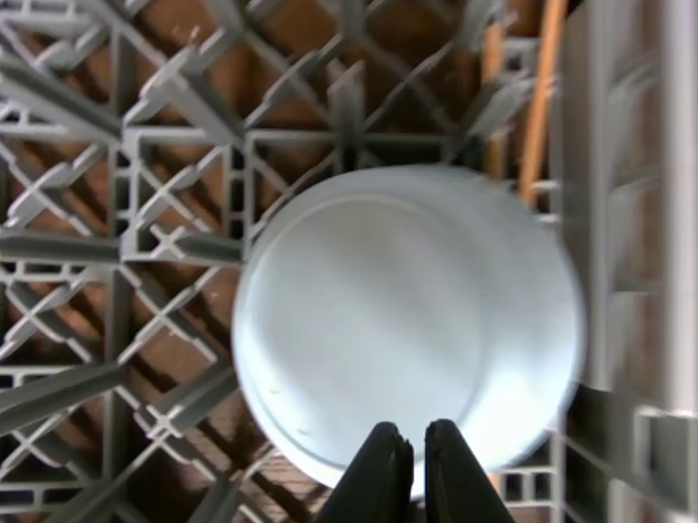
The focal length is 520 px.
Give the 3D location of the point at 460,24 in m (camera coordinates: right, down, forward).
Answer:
(0.052, -0.109, 0.233)

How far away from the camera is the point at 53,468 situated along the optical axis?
0.236 metres

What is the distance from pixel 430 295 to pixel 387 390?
0.098 feet

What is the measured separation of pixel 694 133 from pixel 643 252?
0.137ft

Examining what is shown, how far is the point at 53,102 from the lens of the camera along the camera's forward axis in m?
0.188

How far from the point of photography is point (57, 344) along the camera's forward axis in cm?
24.2

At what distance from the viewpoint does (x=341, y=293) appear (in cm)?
15.0

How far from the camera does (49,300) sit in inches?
9.28

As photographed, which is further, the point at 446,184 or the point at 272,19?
the point at 272,19

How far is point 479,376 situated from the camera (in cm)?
14.4

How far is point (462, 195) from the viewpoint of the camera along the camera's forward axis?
0.148m

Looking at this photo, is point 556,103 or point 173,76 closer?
point 173,76

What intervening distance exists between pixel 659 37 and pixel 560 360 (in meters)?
0.110

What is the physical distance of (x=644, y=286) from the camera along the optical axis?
166 millimetres

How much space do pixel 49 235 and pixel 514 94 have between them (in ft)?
0.556

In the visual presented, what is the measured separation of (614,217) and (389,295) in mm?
100

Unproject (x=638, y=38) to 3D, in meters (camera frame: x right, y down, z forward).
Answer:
(0.103, -0.079, 0.172)

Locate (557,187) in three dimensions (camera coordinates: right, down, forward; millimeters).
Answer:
(97, -34, 231)

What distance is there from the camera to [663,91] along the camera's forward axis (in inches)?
6.08

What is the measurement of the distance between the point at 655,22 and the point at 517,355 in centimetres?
11.9

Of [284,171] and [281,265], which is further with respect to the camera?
[284,171]
